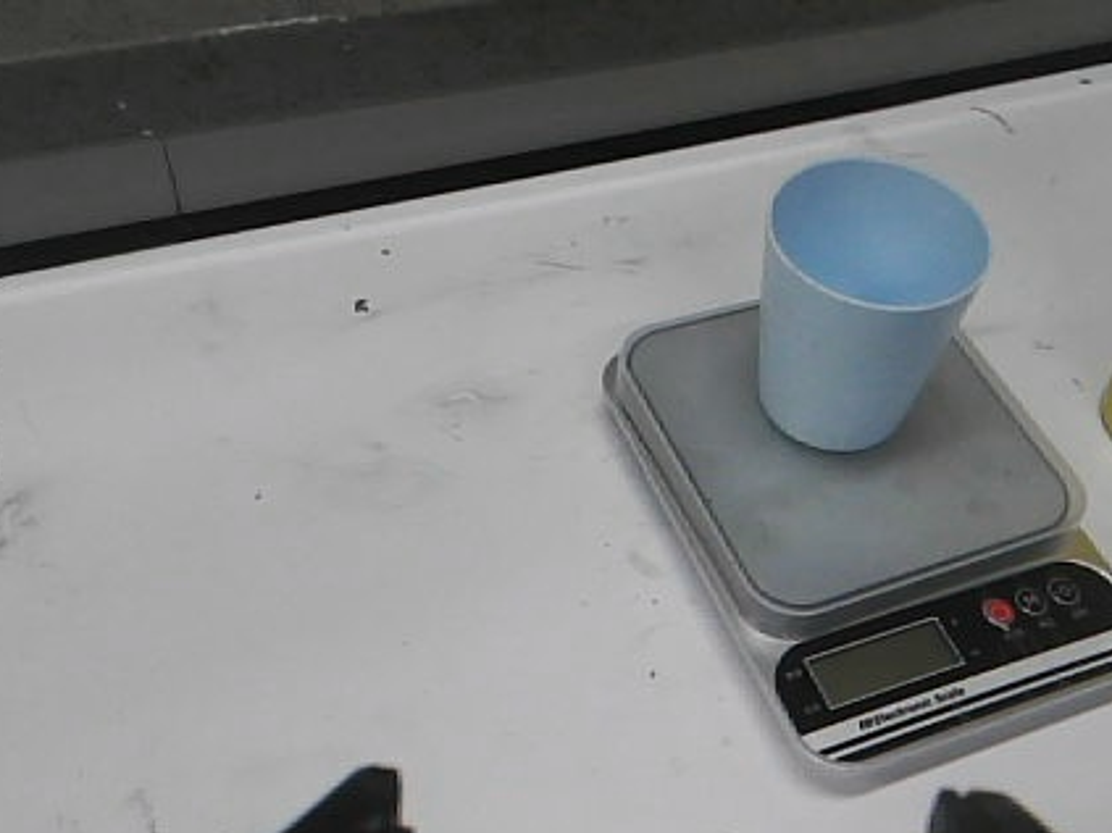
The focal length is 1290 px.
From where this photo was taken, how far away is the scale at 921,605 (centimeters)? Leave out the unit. 46.2
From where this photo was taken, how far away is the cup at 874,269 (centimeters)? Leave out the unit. 46.0
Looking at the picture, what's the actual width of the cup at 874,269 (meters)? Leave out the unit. 0.068
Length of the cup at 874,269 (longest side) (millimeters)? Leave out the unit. 100
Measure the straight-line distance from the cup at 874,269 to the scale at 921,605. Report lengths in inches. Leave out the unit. 4.7
